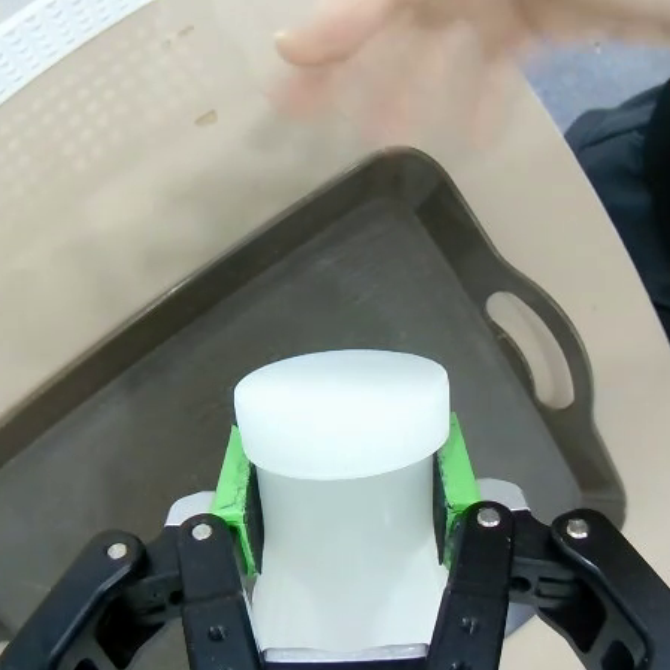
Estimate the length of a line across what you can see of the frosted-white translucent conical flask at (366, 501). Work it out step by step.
Actual span: about 4.0 cm
Edge pixels: (261, 501), (431, 501)
Span in the image = 431 - 261 = 170 px
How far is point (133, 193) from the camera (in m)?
0.27
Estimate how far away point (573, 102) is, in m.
1.21
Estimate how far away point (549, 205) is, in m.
0.31
